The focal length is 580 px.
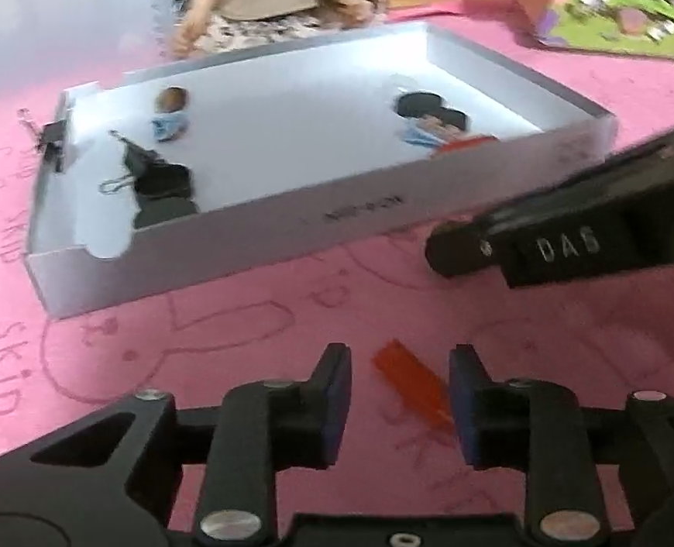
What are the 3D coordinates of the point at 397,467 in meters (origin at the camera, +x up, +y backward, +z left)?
(-0.061, -0.172, -0.017)

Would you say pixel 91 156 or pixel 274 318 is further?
pixel 91 156

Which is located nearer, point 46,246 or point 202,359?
point 202,359

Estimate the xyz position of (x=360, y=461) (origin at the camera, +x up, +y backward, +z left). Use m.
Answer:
(-0.059, -0.175, -0.006)

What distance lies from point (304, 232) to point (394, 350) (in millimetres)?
73

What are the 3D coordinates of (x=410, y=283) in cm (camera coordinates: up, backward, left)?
(-0.4, -24.0, -3.1)

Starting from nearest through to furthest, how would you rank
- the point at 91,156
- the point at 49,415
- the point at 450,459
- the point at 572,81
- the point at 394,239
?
the point at 450,459
the point at 49,415
the point at 394,239
the point at 91,156
the point at 572,81

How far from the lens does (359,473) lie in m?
0.172

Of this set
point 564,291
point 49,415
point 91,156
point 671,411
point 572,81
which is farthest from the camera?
point 572,81

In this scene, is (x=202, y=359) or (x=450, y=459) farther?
(x=202, y=359)

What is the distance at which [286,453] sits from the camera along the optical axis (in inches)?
3.96

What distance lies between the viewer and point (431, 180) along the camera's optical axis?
0.848 feet

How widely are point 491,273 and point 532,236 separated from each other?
0.094 metres

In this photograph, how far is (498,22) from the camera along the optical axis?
0.560 meters

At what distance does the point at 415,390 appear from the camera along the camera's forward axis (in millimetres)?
190

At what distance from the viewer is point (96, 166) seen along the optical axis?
0.337 meters

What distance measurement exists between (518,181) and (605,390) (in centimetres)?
12.9

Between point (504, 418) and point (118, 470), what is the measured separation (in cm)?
6.4

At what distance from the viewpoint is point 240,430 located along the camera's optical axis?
8.6cm

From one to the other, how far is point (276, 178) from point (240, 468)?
25.2cm

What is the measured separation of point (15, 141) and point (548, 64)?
0.451 metres

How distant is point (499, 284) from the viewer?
235mm

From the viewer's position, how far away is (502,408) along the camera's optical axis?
0.098m
